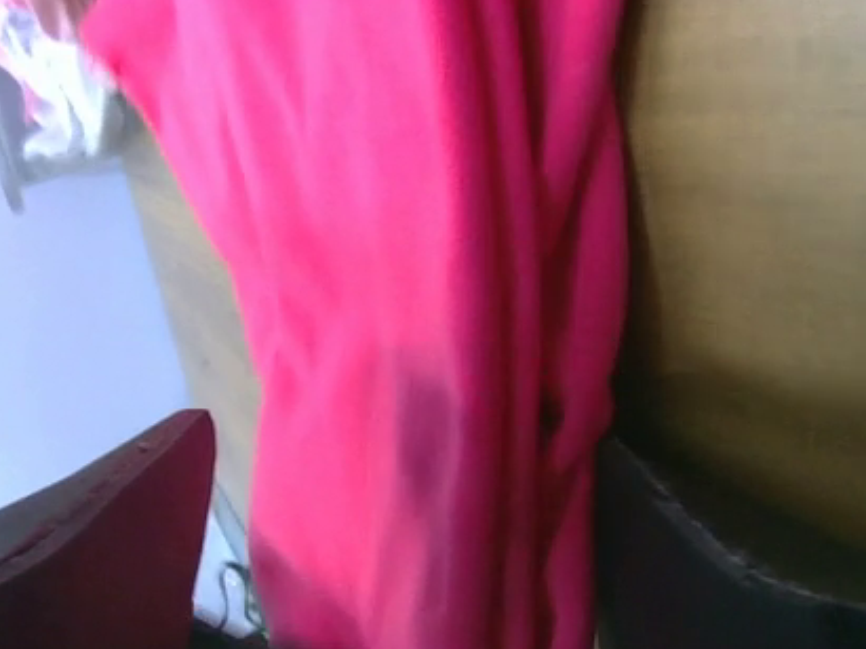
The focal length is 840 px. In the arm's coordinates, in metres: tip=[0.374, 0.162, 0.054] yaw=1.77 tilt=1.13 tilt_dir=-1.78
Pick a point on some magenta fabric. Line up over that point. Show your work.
Magenta fabric: at (355, 22)
Where the gripper would land: (512, 382)
Error right in the picture ≈ -0.010 m
Error up in the picture ≈ 0.067 m
Picture right, in the arm's axes = (cos(yaw), sin(yaw)) = (cos(1.77), sin(1.77)) = (-0.198, 0.980)
Picture up, in the arm's axes = (-sin(yaw), cos(yaw)) = (-0.980, -0.198)
Move = error right · picture right + error up · picture up = -0.010 · (-0.198, 0.980) + 0.067 · (-0.980, -0.198) = (-0.064, -0.023) m
Goal = tip + move = (0.374, 0.162) + (-0.064, -0.023) = (0.310, 0.139) m
Distance to move = √((-0.064)² + (-0.023)²) = 0.068 m
Lined up before the move (within 0.02 m)? 0.068 ≥ 0.02, so no
